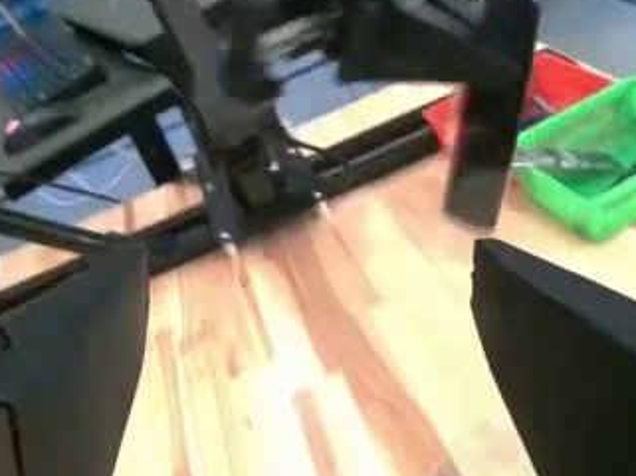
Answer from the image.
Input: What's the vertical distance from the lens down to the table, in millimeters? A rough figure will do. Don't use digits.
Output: Four hundred ten millimetres.
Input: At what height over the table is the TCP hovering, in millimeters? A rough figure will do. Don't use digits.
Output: Three hundred thirty-eight millimetres.
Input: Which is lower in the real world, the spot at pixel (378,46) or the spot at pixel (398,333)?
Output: The spot at pixel (398,333).
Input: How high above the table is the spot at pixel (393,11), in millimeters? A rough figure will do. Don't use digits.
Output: Three hundred four millimetres.
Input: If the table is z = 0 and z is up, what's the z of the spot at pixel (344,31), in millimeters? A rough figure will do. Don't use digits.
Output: Two hundred ninety-nine millimetres.
